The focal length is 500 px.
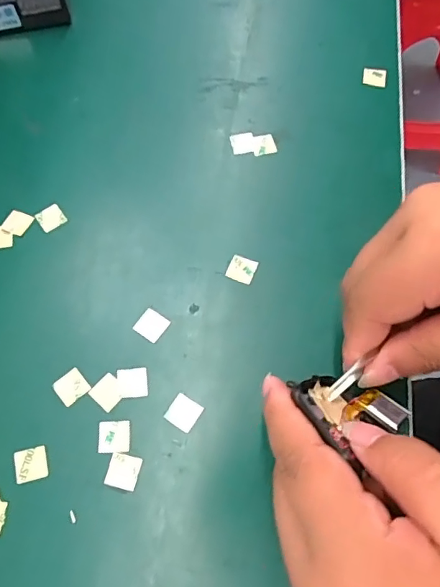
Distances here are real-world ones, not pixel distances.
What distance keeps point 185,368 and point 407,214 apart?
135mm

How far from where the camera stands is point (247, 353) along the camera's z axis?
0.272 meters

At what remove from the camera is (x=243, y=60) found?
0.359 m

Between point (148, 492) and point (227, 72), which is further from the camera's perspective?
point (227, 72)

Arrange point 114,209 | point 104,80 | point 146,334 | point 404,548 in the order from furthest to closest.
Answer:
point 104,80 → point 114,209 → point 146,334 → point 404,548

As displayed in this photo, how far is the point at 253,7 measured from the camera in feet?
1.251

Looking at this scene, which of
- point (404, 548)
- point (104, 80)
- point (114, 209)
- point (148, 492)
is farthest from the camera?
point (104, 80)

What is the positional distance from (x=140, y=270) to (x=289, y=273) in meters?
0.088

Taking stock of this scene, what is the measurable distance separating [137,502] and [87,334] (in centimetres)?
9.2

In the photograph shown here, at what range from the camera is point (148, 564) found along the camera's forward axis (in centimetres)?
22.9

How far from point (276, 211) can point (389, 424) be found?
143 millimetres

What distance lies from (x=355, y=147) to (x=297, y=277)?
0.105m

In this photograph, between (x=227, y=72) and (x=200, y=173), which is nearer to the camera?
(x=200, y=173)

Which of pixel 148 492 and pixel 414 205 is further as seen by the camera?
pixel 148 492

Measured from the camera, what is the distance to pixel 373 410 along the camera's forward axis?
229 mm

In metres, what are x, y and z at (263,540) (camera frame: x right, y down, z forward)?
(0.021, 0.117, 0.237)

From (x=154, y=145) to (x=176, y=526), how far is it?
0.227 metres

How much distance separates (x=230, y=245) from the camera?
297 millimetres

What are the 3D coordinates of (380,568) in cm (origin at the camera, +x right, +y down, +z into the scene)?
(5.2, 9.0, 16.5)

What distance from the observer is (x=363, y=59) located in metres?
0.358

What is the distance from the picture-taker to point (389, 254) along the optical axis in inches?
8.13

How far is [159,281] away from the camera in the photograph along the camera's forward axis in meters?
0.288

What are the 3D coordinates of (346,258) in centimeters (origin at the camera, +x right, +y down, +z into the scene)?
(7.5, -2.1, 29.8)
